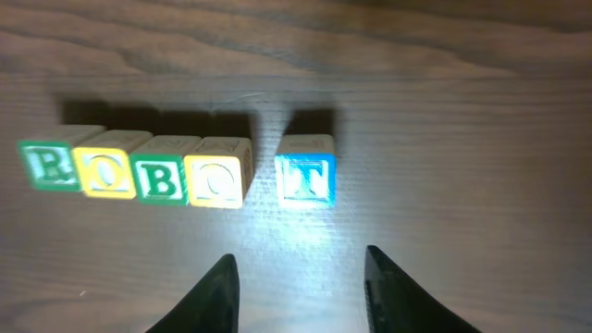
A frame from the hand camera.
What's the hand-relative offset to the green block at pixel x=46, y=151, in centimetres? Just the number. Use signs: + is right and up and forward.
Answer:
[-13.3, 1.2, 7.5]
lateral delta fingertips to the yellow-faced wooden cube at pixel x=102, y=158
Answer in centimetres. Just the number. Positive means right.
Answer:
-10.2
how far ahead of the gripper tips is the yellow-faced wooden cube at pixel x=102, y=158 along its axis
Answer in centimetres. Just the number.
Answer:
7.3
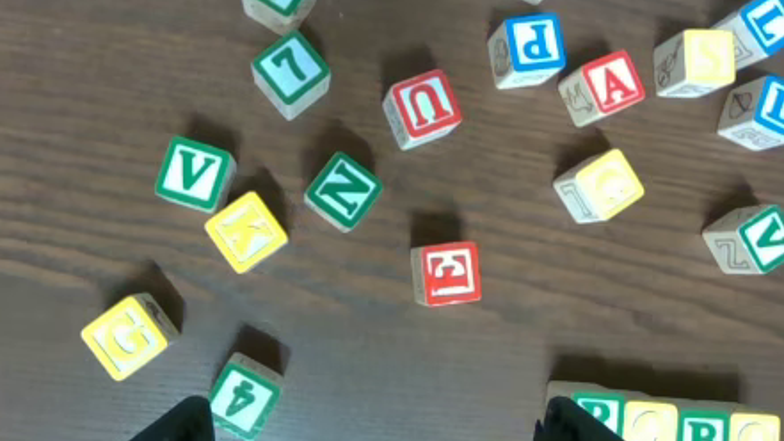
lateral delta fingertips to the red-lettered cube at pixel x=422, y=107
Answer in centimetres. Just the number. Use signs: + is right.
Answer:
2.6
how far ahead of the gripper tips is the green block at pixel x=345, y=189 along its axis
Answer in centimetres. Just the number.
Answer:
19.9
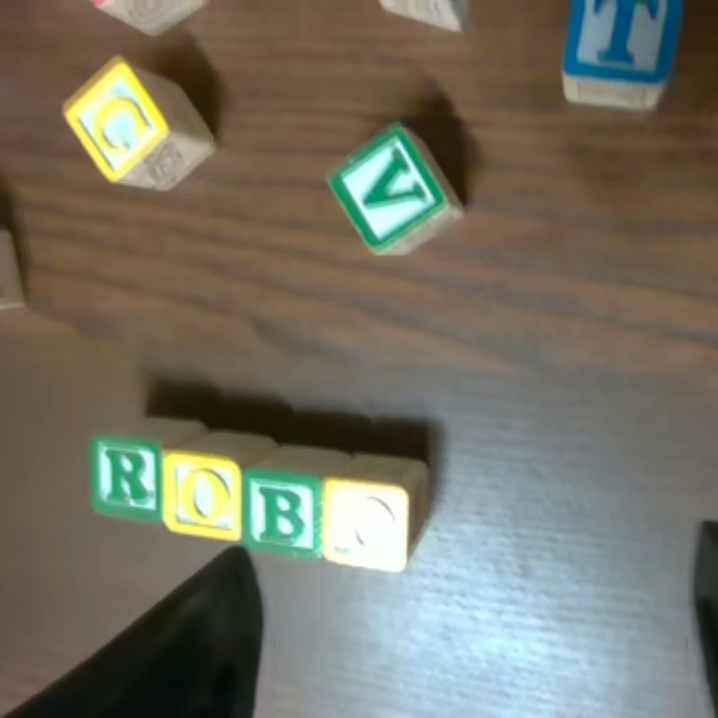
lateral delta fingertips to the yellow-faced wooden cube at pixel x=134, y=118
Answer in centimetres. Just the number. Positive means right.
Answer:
-10.9
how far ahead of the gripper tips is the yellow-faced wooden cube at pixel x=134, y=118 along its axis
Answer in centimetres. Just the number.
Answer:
15.6
